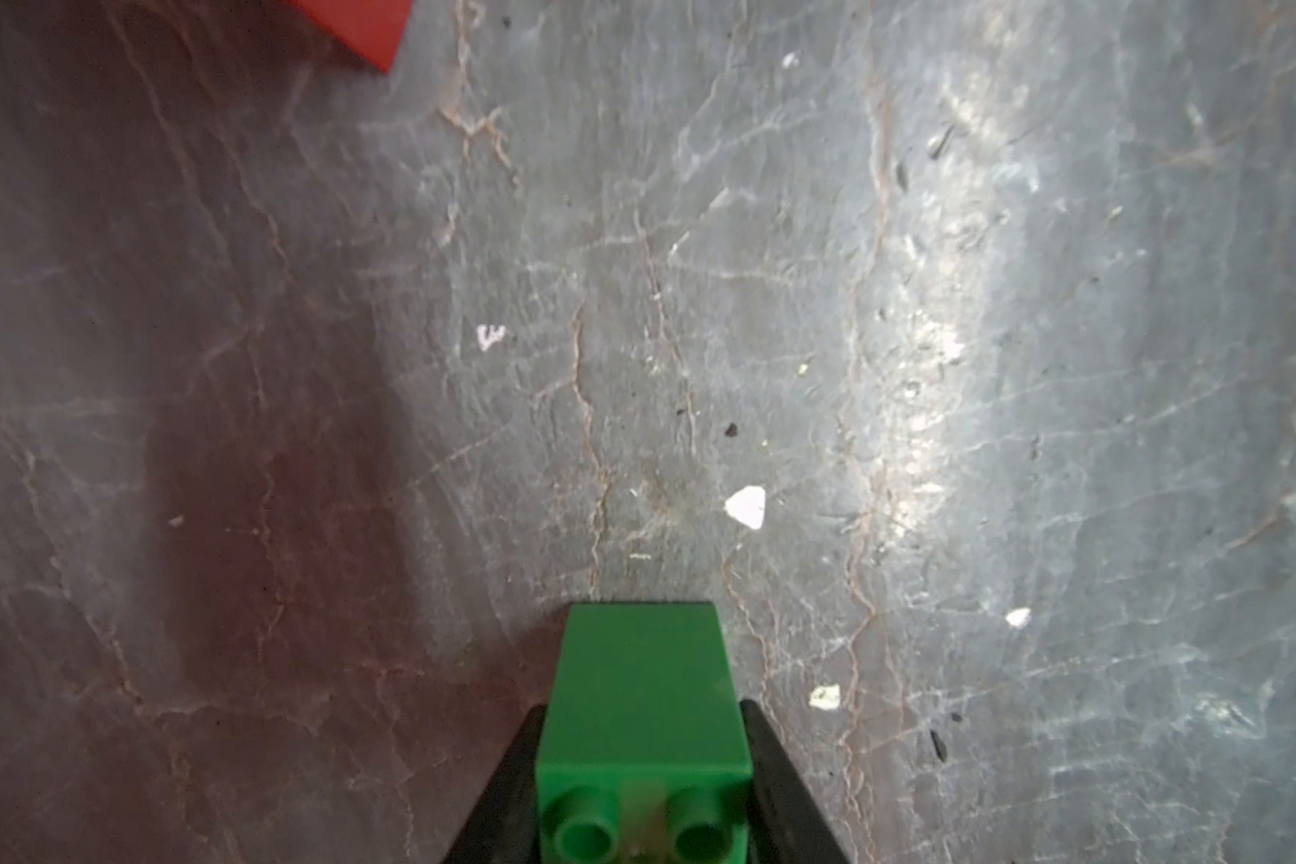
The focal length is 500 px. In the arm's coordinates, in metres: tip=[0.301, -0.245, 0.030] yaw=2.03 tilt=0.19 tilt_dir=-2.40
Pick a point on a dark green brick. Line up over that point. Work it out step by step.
Dark green brick: at (641, 682)
Spot straight below the gripper: (642, 728)
Error right in the image ≈ -0.001 m
Error up in the image ≈ 0.015 m
Image right, in the arm's axes = (cos(yaw), sin(yaw)) = (cos(2.03), sin(2.03)) = (-0.443, 0.896)
Image up, in the arm's axes = (-sin(yaw), cos(yaw)) = (-0.896, -0.443)
Move = error right * image right + error up * image up = -0.001 * (-0.443, 0.896) + 0.015 * (-0.896, -0.443) = (-0.013, -0.008) m
Target = tip + move = (0.301, -0.245) + (-0.013, -0.008) = (0.288, -0.253) m
Distance to move = sqrt((-0.013)^2 + (-0.008)^2) = 0.015 m
Lined up before the move (within 0.02 m)? 0.015 < 0.02, so yes
